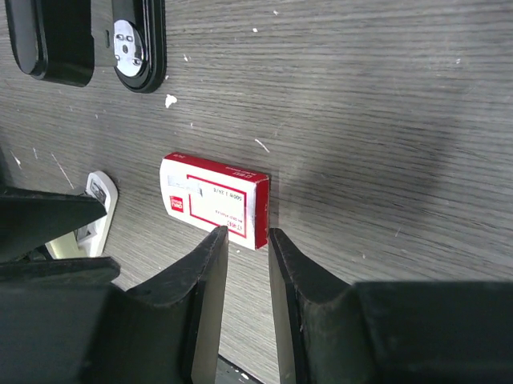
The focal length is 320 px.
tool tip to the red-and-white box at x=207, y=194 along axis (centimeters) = 2.9
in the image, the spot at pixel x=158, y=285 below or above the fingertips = below
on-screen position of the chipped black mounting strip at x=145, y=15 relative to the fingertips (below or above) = above
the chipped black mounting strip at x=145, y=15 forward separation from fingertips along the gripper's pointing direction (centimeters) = 8.9
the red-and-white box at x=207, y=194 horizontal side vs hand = left
